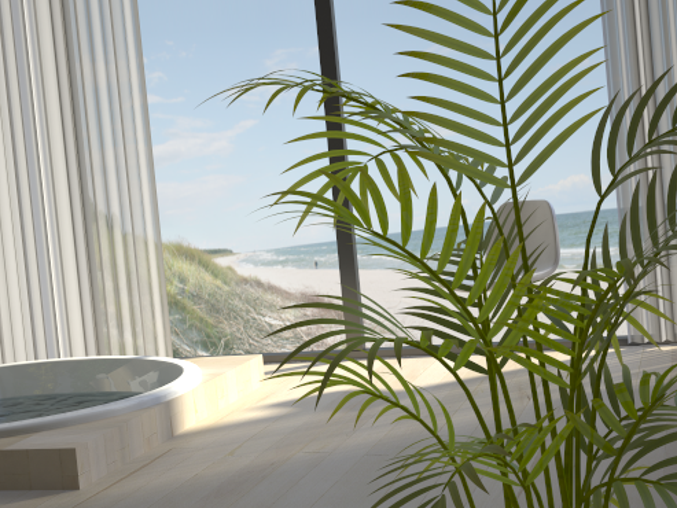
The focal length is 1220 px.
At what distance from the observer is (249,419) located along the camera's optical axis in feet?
14.5

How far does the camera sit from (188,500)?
132 inches

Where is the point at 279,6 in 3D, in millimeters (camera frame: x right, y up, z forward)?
(-758, 3176, 15504)

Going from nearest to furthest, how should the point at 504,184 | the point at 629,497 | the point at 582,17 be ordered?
1. the point at 504,184
2. the point at 629,497
3. the point at 582,17

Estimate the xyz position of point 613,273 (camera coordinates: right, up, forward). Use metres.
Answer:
(0.30, -0.02, 1.35)

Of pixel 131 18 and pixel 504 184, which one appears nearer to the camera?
pixel 504 184

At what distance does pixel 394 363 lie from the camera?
5.39 meters

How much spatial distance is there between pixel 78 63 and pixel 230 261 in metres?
9.82

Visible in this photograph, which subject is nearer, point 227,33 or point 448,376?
point 448,376

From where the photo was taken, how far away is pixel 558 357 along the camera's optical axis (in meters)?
5.14

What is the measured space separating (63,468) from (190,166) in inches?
470

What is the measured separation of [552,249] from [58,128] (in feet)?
8.11

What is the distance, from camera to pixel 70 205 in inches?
228

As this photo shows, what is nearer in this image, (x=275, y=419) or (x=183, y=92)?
(x=275, y=419)

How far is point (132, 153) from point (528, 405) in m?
2.43

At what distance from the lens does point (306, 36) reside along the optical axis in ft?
51.0

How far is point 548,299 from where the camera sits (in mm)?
1432

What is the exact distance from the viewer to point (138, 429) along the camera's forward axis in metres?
3.98

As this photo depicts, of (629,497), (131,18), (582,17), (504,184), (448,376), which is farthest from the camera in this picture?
(582,17)

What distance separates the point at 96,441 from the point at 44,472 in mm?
183

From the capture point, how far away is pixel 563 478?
161 cm

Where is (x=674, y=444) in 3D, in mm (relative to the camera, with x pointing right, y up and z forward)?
(957, -541, 3497)

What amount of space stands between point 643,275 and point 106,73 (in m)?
4.55
